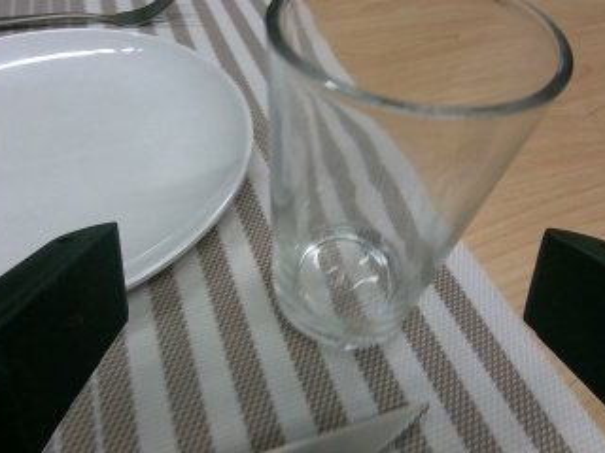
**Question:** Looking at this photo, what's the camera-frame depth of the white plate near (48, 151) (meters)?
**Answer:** roughly 0.205 m

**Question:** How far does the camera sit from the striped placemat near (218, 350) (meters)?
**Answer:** roughly 0.152 m

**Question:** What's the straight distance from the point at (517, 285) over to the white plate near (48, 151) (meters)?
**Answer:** roughly 0.234 m

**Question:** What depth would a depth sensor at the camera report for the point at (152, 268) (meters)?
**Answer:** roughly 0.151 m

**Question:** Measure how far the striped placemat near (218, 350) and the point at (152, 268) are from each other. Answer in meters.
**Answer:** roughly 0.039 m

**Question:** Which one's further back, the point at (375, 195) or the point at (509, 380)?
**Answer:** the point at (509, 380)

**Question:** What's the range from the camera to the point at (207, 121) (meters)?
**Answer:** roughly 0.220 m

